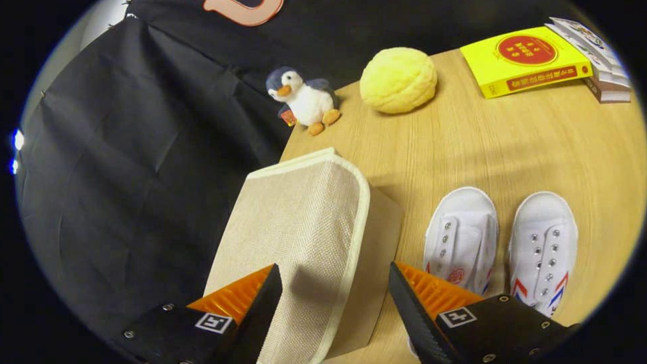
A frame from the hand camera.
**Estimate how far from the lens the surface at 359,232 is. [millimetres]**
Looks like 200 mm.

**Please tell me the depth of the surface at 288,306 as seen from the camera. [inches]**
Estimated at 5.9 in.

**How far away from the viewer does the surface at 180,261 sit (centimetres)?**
I'd say 69.7 cm.

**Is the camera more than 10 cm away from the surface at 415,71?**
Yep.

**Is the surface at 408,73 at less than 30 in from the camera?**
Yep.

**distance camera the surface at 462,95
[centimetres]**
Maybe 32.0 cm.

